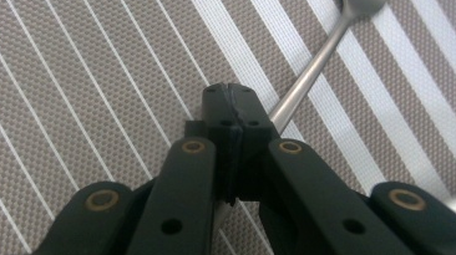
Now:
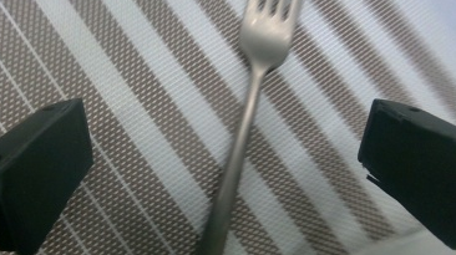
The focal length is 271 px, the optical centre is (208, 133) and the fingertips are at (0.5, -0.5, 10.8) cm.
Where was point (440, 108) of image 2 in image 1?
out of view
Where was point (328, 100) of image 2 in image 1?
[422, 63]
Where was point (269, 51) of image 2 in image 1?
out of view
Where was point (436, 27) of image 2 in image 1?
out of view
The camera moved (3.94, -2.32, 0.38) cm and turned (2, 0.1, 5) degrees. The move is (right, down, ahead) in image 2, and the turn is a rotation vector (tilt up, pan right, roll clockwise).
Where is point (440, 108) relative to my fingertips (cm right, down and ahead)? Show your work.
Match in image 1: out of view, so can't triangulate
Depth by eye ≈ 12.3 cm
Right of the camera ≈ 10.7 cm
Down from the camera ≈ -1.1 cm
Offset = (right, down, depth) − fingertips = (10.7, -1.1, 12.3) − (0.5, -0.5, 10.8) = (10.2, -0.6, 1.5) cm
Would closing now pinch that exact spot? no
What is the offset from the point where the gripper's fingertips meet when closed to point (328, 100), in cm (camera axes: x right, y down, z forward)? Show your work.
Match in image 1: (422, 63)
Lens distortion: small
Corrected for the turn = (422, 63) rotated by (-2, -0.1, -5) degrees = (413, 55)
Disparity in x = 413 − 328 = 85 px
Pixels from centre = 413 − 208 = 205 px
Depth = (focal length × move right − pixels from centre × move ahead) / disparity = (271 × 3.94 − 205 × 0.38) / 85 = (1067.74 − 77.9) / 85 = 989.84 / 85 = 11.6 cm
Right of the camera = (x − centre x) × depth / focal length = (328 − 208) × 11.6 / 271 = 5.1 cm
Down from the camera = (y − centre y) × depth / focal length = (100 − 133) × 11.6 / 271 = -1.4 cm
Offset = (right, down, depth) − fingertips = (5.1, -1.4, 11.6) − (0.5, -0.5, 10.8) = (4.6, -0.9, 0.8) cm
Would closing now pinch that exact spot? maybe
